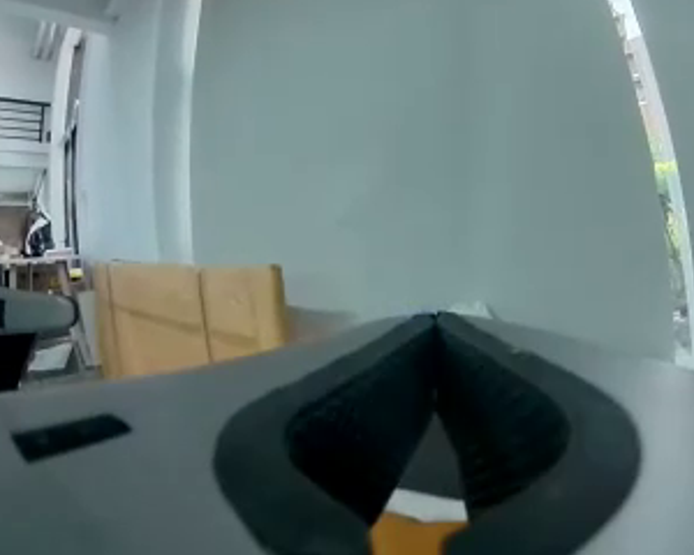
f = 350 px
farther of the spot at pixel column 128, row 243 and the spot at pixel column 443, row 61 ... the spot at pixel column 128, row 243
camera-to-spot at pixel column 121, row 280 distance ... 1848 millimeters
camera proximity the spot at pixel column 139, row 317 vs the spot at pixel column 674, row 230 ... the spot at pixel column 674, row 230
the spot at pixel column 443, row 61–the spot at pixel column 584, row 290 distance ... 658 millimeters
the spot at pixel column 674, row 230 to the spot at pixel column 121, row 280 straight line ... 2271 millimeters
the spot at pixel column 584, row 290 distance from viewpoint ... 691 millimeters
distance camera to the spot at pixel column 325, row 172 ... 1057 millimeters
